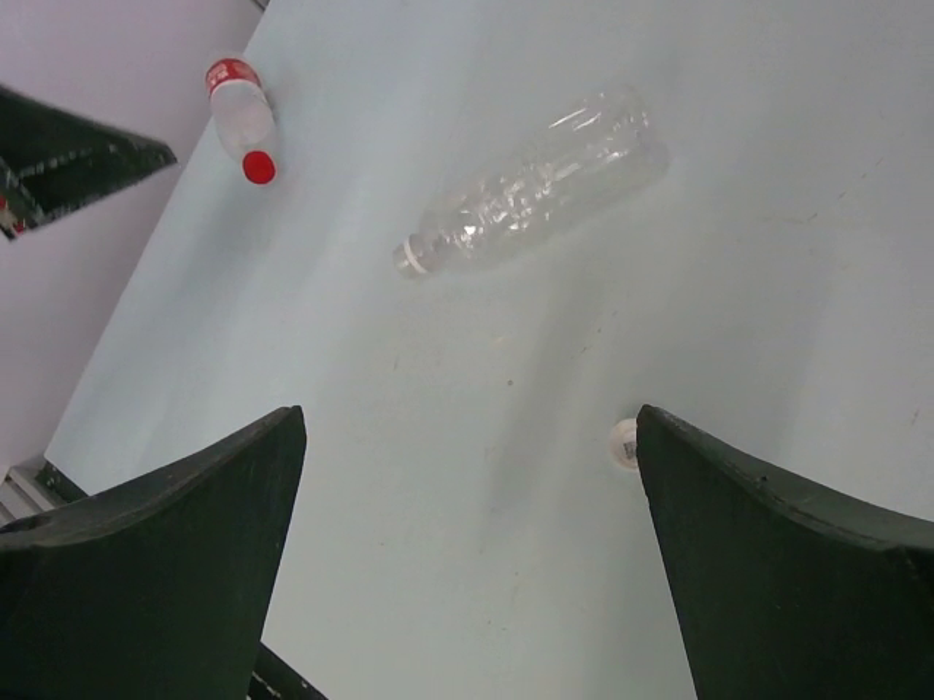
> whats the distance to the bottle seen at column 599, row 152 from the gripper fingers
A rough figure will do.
34 cm
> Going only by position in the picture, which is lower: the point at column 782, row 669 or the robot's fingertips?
the point at column 782, row 669
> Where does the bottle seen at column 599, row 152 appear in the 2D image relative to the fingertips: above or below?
above
